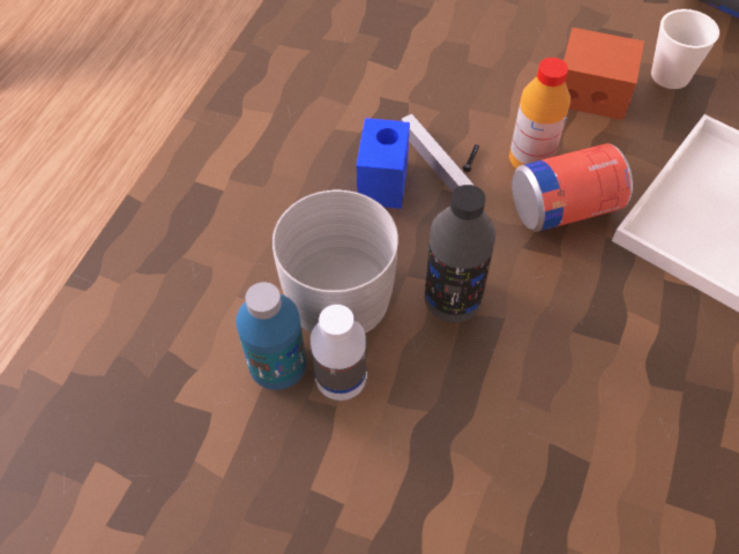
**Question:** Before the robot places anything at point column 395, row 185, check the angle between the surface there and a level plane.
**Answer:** 90°.

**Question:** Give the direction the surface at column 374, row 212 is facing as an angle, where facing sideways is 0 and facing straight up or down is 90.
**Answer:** 1°.

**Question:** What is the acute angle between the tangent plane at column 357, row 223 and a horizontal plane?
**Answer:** 87°.

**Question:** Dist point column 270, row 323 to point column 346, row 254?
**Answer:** 0.189 m.

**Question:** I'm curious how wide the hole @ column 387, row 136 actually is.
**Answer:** 0.025 m.

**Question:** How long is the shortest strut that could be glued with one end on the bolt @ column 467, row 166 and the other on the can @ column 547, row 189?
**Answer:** 0.059 m.

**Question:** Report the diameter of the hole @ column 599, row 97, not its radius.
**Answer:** 0.020 m.

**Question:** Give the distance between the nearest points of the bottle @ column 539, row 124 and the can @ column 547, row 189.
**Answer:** 0.018 m.

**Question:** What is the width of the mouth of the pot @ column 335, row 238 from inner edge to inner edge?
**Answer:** 0.115 m.

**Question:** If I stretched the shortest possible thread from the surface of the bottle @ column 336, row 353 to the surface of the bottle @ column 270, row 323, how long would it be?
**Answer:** 0.012 m.

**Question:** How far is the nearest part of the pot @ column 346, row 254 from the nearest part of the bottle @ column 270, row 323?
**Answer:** 0.011 m.

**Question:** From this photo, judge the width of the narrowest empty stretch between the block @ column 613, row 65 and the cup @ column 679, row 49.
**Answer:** 0.020 m.

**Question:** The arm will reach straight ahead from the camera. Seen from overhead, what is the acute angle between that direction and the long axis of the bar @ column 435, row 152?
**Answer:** 31°.

